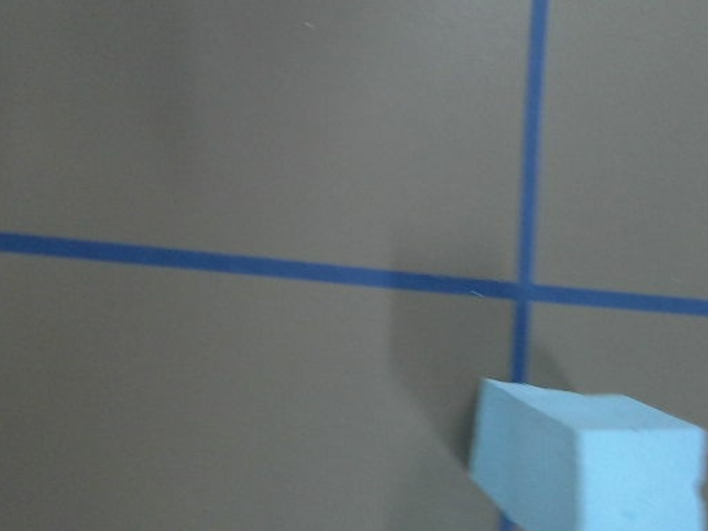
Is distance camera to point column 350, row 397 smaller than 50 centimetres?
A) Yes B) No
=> A
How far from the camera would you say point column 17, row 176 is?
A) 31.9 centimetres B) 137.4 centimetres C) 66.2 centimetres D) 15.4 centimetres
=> A
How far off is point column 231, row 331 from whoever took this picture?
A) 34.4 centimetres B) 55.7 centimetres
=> A
